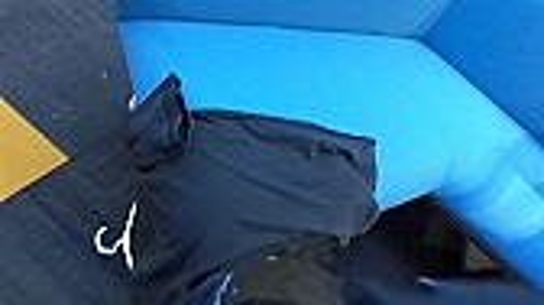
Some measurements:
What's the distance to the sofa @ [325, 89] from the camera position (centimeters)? It's 68.9 cm away.
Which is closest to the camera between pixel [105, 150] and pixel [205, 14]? Pixel [205, 14] is nearer the lens.
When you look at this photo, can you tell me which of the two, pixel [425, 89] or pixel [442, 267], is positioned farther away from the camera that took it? Pixel [442, 267] is more distant.
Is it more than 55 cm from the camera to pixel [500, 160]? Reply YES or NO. YES.
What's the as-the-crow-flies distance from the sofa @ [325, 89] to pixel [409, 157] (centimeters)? Roughly 25.8 cm.
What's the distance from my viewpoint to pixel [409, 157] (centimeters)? I'd say 68.9 cm.
